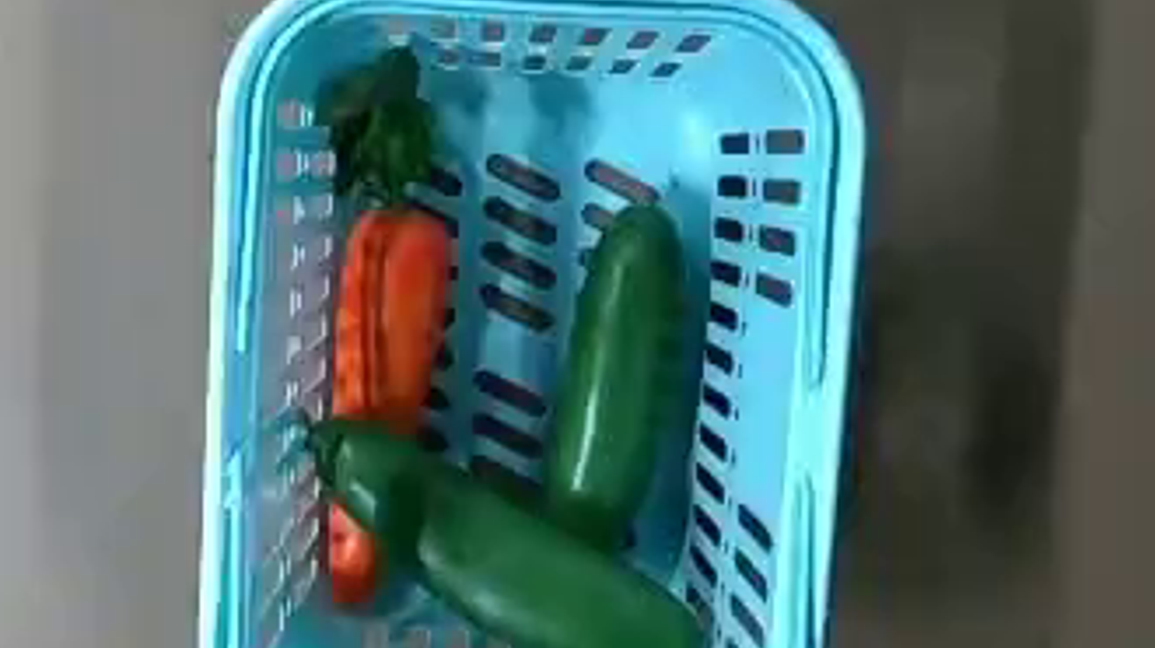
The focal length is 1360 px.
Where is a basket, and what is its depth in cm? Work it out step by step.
Location: (250, 642)
Edges: (208, 389), (848, 422)
Size in the image = sqrt((848 - 208)**2 + (422 - 389)**2) = 641 px
Actual size ~ 20.0 cm
Depth = focal length * actual size / size in the image = 1360 * 20.0 / 641 = 42.4 cm
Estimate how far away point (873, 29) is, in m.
0.559
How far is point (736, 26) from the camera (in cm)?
41.6
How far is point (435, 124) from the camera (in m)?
0.561
